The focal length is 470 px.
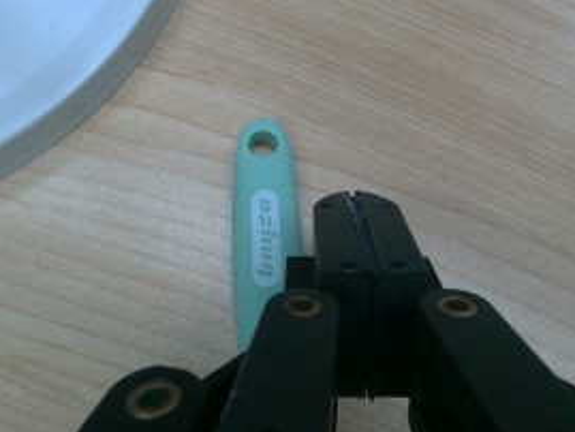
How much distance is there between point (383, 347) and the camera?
3.06 inches

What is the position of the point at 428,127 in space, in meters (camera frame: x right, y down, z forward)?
(0.042, -0.026, 0.134)

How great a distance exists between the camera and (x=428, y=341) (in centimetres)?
6.8

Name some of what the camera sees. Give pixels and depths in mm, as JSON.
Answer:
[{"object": "mint green handle", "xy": [263, 234], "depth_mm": 117}]

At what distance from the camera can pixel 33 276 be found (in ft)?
0.398

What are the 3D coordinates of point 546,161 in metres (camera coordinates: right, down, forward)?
(0.076, -0.016, 0.132)

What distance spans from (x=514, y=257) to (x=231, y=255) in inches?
2.99

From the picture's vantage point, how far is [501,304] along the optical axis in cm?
12.0

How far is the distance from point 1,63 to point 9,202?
0.124 ft

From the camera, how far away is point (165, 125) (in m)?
0.134

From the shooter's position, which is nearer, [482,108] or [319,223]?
[319,223]

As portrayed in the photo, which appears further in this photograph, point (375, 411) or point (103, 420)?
point (375, 411)

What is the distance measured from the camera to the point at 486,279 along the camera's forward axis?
4.80 inches

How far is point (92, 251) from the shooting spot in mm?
123

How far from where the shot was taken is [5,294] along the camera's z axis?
0.394 feet

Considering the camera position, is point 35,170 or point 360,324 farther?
point 35,170

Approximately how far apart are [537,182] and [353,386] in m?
0.088
